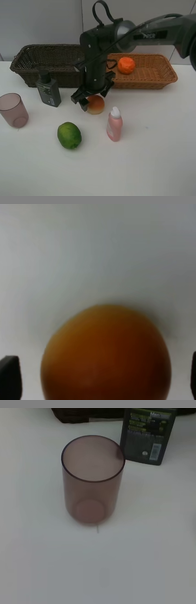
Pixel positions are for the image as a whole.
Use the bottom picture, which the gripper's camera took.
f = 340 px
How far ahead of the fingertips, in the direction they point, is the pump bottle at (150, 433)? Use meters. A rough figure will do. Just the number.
0.33
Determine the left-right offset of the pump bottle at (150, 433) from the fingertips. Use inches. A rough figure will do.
right: 3
